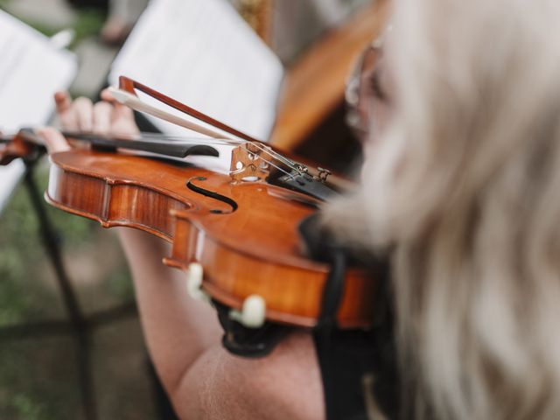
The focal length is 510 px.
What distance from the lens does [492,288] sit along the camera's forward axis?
377mm

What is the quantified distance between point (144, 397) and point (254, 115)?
704 millimetres

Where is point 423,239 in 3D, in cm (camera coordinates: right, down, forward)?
(11, 2, 39)

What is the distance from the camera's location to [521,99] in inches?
13.3

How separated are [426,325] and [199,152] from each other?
1.25 feet

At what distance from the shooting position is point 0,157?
731 mm

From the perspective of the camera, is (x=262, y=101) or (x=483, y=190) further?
(x=262, y=101)

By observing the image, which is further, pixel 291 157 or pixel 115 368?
pixel 115 368

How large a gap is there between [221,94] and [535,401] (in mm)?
720

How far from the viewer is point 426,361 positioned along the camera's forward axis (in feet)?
1.32

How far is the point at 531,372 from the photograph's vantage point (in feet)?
1.27

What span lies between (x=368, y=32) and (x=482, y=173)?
1616 mm

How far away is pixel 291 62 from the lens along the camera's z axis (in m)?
1.80

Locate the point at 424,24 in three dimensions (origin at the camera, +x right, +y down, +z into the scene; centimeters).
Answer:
(10, -13, 37)

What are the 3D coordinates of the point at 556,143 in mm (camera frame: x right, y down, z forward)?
(187, -45, 347)

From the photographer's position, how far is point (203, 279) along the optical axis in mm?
412

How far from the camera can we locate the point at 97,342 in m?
1.25

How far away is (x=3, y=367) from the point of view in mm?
1143

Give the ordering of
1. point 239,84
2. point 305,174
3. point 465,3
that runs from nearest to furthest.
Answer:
1. point 465,3
2. point 305,174
3. point 239,84

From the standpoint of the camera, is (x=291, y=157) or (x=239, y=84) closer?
(x=291, y=157)

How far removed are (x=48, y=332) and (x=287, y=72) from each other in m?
1.07

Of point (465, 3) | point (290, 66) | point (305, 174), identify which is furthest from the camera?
point (290, 66)

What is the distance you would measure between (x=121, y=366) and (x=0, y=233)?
49 cm
